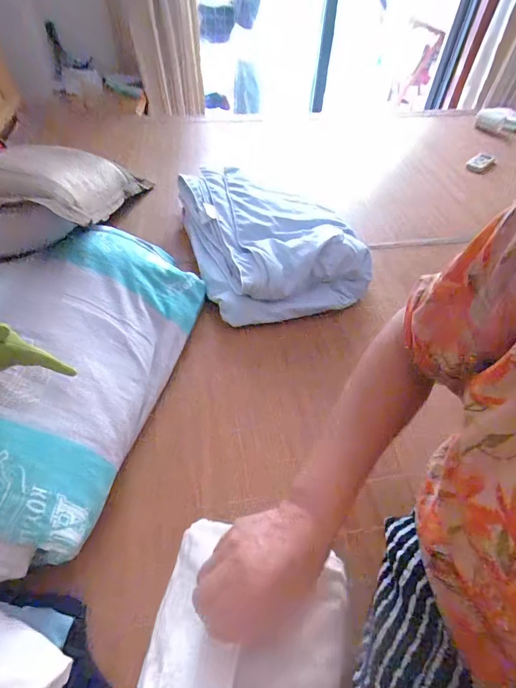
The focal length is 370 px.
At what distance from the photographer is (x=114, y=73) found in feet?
4.791

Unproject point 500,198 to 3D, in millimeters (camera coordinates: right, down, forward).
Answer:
(720, -431, 1092)

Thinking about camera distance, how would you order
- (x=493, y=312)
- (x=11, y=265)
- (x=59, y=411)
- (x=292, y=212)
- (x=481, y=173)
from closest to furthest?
(x=493, y=312) < (x=59, y=411) < (x=11, y=265) < (x=292, y=212) < (x=481, y=173)

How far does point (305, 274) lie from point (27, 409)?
0.513 meters

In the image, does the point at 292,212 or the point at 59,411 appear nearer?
the point at 59,411

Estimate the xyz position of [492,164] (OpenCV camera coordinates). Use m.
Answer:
(0.827, -0.634, 1.296)

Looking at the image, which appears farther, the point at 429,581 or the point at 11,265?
the point at 11,265

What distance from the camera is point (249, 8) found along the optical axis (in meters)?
1.471

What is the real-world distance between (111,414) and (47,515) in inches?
5.71

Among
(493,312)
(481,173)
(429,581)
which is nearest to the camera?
(493,312)

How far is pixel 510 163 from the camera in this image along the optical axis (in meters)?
1.344

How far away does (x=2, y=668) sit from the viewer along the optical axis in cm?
35.5

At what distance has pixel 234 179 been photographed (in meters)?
0.896

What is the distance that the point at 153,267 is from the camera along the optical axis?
2.288 ft

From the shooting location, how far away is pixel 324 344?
29.23 inches

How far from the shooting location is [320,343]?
742 millimetres

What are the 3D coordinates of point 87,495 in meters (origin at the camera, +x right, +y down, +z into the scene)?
(-0.205, 0.183, 0.444)

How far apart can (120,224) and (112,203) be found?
0.186 m

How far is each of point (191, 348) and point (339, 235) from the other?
36.9 centimetres

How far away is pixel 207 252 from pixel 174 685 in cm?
70.0

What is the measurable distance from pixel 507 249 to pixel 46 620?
549mm

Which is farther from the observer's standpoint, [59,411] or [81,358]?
[81,358]

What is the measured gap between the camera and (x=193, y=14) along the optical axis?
142.2 cm
